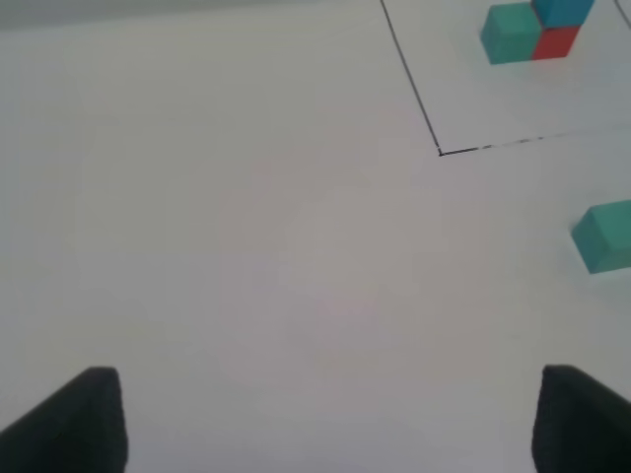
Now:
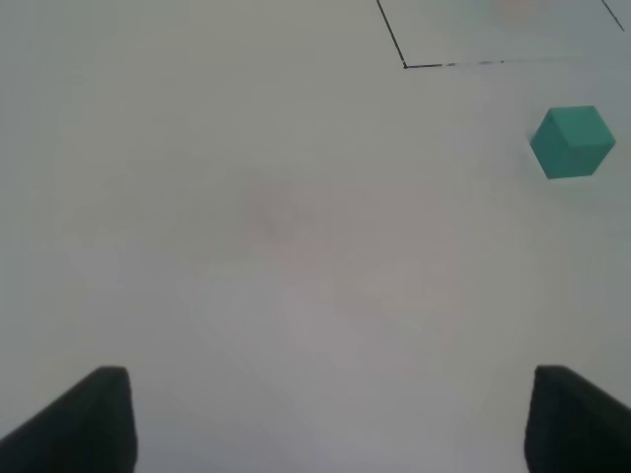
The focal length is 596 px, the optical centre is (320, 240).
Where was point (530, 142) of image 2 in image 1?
[572, 232]
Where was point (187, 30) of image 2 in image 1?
[226, 131]
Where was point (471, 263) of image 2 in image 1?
[515, 377]
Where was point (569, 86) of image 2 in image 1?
[610, 161]
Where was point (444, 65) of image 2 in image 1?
[480, 148]
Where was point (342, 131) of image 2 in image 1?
[381, 234]
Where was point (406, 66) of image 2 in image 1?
[441, 153]
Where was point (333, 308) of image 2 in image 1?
[381, 437]
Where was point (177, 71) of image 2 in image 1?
[219, 179]
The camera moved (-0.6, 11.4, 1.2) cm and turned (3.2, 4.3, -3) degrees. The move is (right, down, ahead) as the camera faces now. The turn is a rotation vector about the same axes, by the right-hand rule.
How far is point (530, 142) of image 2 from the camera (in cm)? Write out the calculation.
In image 1: (572, 232)
Lens distortion: small
Without the rotation = (572, 232) rotated by (-3.2, -4.3, 3) degrees = (520, 277)
Shift in y = 277 - 142 = 135 px
Pixels from centre = 277 - 240 = 37 px
Depth = (focal length * move down - pixels from centre * move ahead) / shift = (596 * 11.4 - 37 * 1.2) / 135 = (6794.4 - 44.4) / 135 = 6750 / 135 = 50.0 cm
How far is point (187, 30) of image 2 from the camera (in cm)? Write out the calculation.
In image 1: (226, 131)
Lens distortion: small
Without the rotation = (226, 131) rotated by (-3.2, -4.3, 3) degrees = (186, 158)
Shift in y = 158 - 30 = 128 px
Pixels from centre = 158 - 240 = -82 px
Depth = (focal length * move down - pixels from centre * move ahead) / shift = (596 * 11.4 - (-82) * 1.2) / 128 = (6794.4 - (-98.4)) / 128 = 6892.8 / 128 = 53.9 cm
